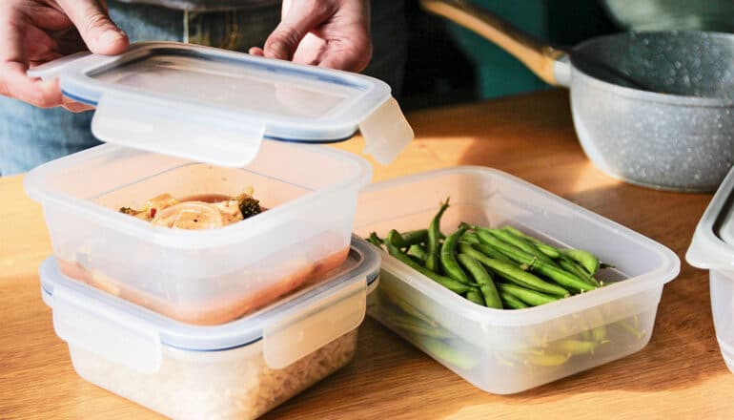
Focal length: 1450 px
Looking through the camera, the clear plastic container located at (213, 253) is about 675 mm away.
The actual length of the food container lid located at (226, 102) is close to 187 mm.
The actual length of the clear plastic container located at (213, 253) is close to 148 mm.
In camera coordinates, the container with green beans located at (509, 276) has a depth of 797 mm.
